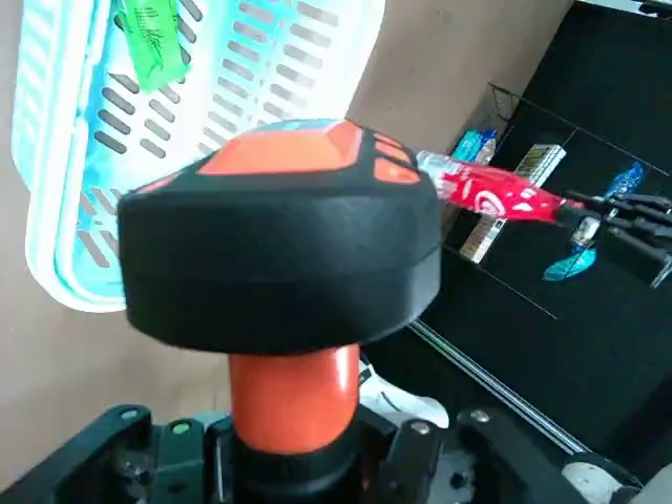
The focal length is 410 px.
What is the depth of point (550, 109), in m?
1.096
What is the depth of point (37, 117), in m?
0.305
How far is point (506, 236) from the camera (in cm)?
117.9
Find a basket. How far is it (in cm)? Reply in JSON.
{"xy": [271, 60], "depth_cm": 42.2}
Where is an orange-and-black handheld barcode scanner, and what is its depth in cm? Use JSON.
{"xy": [288, 251], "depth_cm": 6.7}
